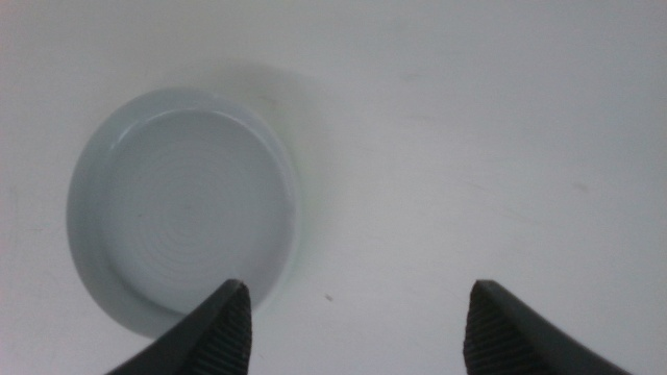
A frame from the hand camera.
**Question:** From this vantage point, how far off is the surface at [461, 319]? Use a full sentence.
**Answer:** The picture puts the surface at [461, 319] at a depth of 33.1 centimetres.

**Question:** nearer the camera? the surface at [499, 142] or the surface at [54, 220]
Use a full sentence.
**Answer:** Comparing how far the surface at [499, 142] and the surface at [54, 220] are from the camera, the nearer is the surface at [499, 142].

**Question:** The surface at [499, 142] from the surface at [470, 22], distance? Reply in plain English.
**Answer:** Straight-line distance, the surface at [499, 142] to the surface at [470, 22]: 9.1 centimetres.

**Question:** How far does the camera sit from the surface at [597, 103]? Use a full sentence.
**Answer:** From the lens, the surface at [597, 103] is about 32.1 centimetres away.

